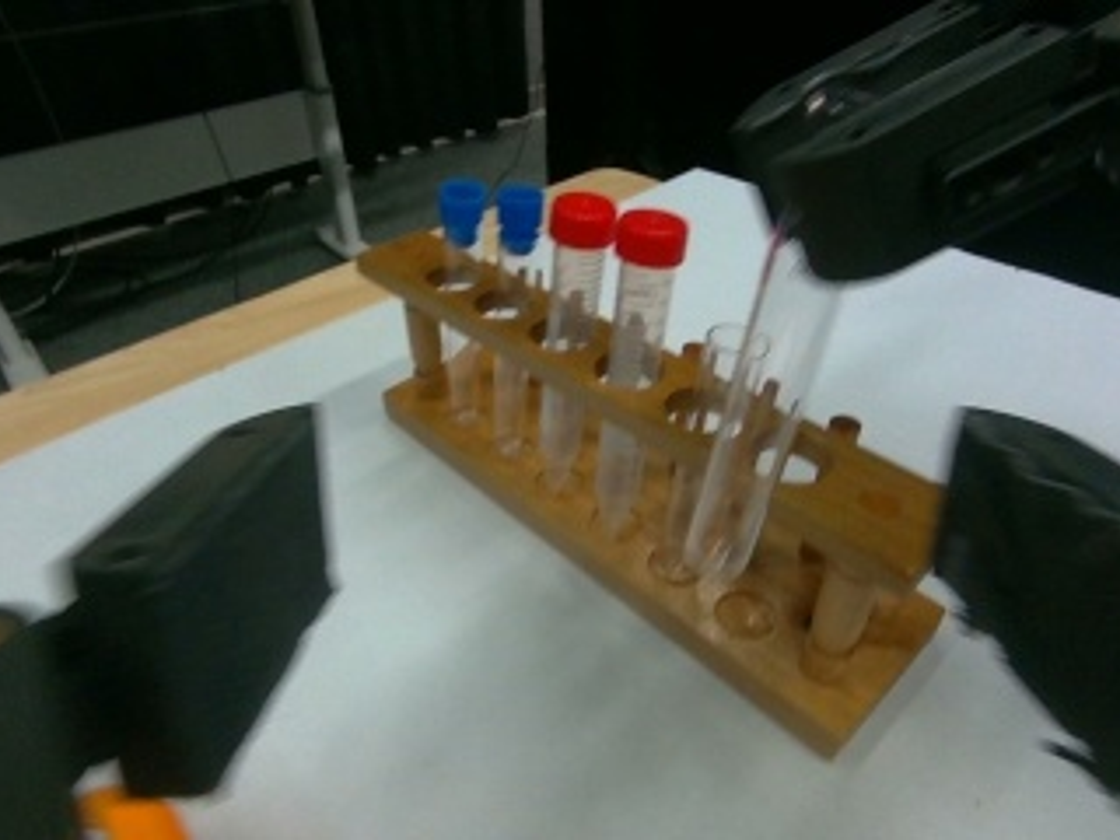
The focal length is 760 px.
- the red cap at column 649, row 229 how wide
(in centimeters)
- 1.9 cm
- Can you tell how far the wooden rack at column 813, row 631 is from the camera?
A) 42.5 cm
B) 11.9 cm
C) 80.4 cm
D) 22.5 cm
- D
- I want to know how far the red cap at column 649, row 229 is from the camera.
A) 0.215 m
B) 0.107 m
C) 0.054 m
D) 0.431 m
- A
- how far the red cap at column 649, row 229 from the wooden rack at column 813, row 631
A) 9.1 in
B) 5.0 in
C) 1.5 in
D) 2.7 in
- B
